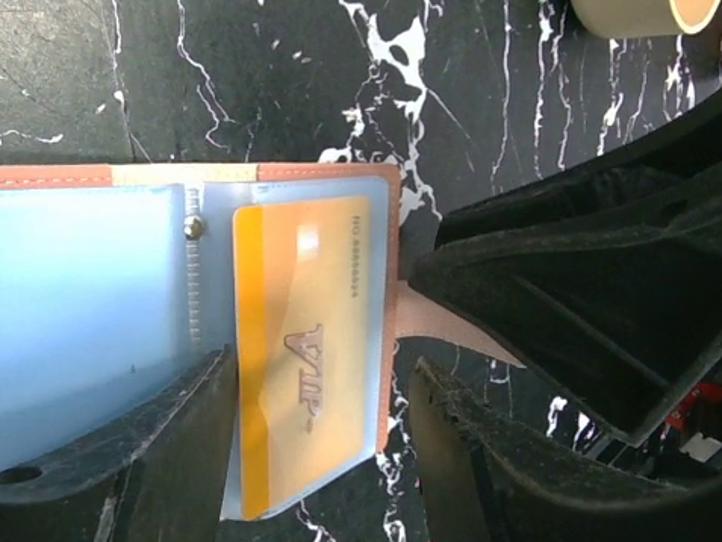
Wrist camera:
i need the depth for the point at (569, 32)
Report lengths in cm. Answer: Roughly 27.1 centimetres from the viewpoint.
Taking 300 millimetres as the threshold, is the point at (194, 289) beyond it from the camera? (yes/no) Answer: no
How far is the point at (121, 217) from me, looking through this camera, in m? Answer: It's about 0.123 metres away.
